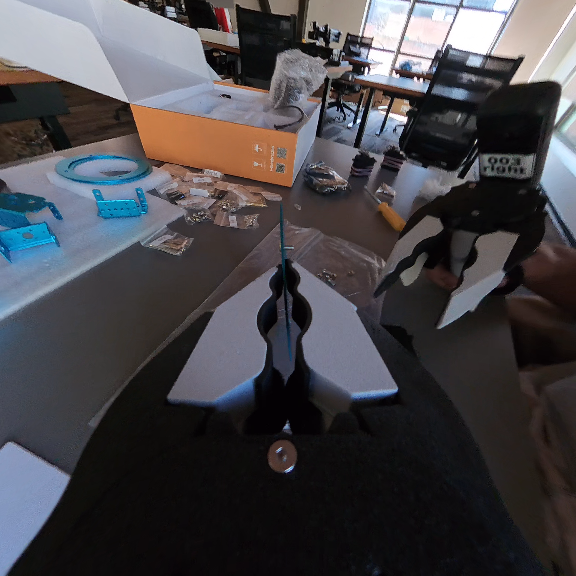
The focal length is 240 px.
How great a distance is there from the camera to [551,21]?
3.70 m

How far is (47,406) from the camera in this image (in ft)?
0.57

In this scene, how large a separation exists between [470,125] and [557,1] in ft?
14.74

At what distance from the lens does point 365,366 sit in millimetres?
74

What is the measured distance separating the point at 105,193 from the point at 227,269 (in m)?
0.21

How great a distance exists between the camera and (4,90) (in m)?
0.79

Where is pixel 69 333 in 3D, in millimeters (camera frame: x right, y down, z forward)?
(-191, 39, 211)

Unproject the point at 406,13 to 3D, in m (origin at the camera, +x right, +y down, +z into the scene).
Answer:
(2.113, -4.903, 4.314)

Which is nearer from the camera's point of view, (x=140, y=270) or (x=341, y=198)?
(x=140, y=270)

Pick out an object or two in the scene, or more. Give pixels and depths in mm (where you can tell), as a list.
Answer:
- thin blue metal disc [283, 237]
- open orange box [224, 140]: 408 mm
- yellow-handled screwdriver [389, 214]: 402 mm

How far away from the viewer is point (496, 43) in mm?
4069

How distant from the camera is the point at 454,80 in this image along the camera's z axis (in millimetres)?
1604

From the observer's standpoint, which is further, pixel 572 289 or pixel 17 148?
pixel 17 148

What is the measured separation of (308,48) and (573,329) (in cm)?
300.1

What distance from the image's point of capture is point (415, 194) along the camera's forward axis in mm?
498

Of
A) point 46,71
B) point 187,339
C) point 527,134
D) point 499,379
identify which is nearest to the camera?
point 187,339

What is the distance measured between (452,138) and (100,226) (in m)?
2.35

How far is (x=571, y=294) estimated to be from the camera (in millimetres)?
297
